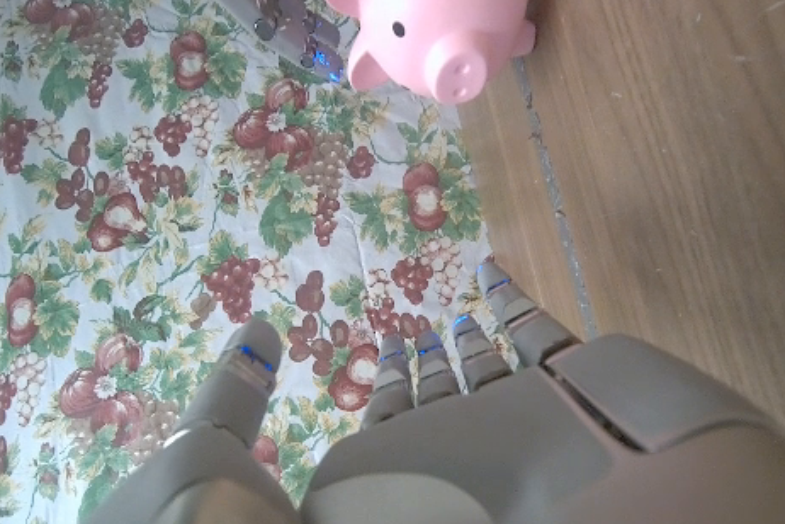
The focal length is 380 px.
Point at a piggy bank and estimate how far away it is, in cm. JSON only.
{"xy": [440, 38], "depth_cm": 21.0}
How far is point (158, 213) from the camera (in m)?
0.561
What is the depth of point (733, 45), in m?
0.123
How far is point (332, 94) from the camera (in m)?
0.581
